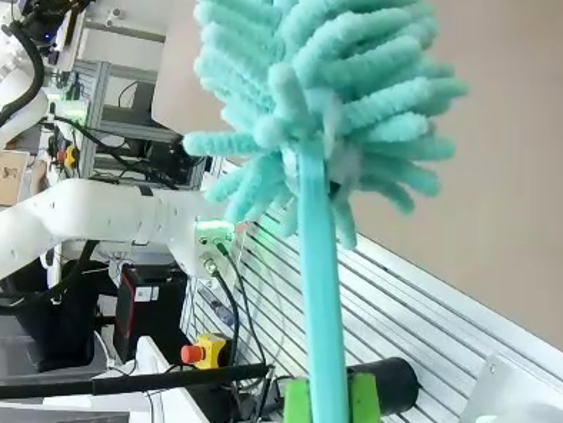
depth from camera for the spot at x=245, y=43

15.2 centimeters

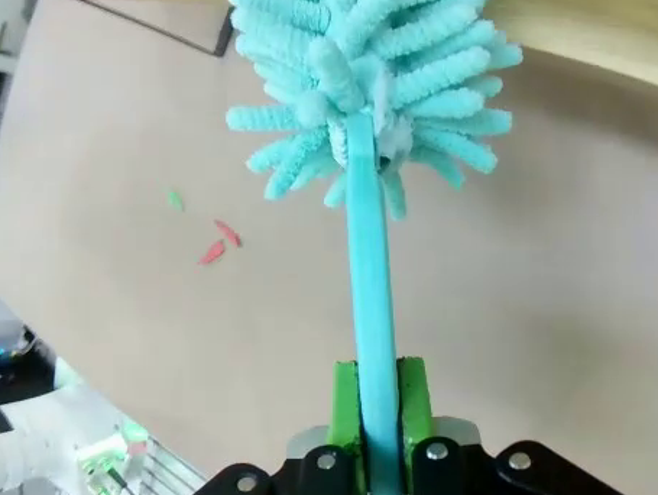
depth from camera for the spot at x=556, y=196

31.5 centimeters

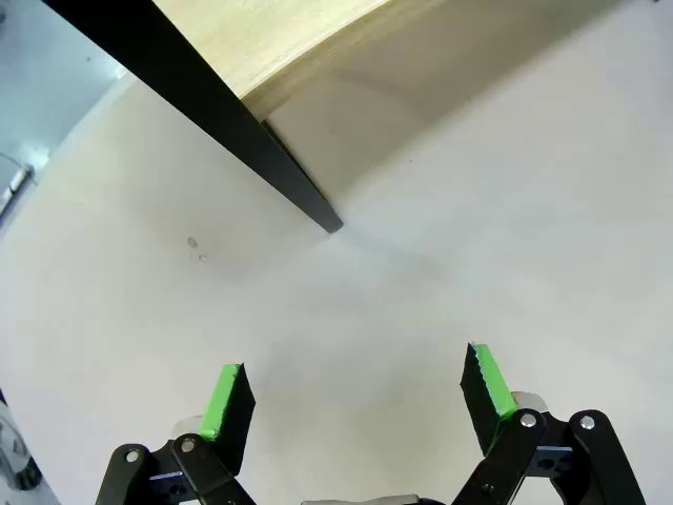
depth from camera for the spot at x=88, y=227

27.3 centimeters

